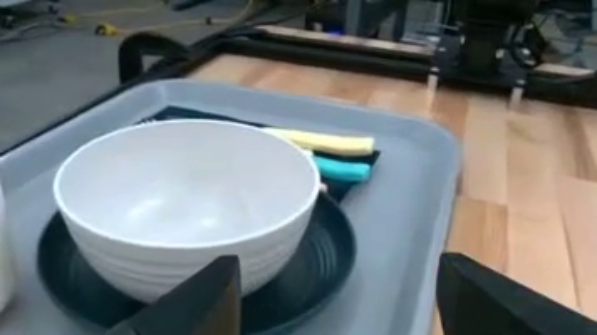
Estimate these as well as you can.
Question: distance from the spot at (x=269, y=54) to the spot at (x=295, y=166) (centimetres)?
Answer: Close to 49.0 cm.

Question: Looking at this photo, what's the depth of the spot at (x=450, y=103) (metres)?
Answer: Depth: 0.676 m.

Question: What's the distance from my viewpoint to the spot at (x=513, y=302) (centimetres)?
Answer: 8.1 cm from the camera.

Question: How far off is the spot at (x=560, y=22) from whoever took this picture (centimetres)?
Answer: 345.0 cm, roughly.

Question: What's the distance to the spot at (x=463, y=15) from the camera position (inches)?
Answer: It's 27.8 in away.

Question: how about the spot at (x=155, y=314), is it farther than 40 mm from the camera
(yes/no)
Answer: Yes.

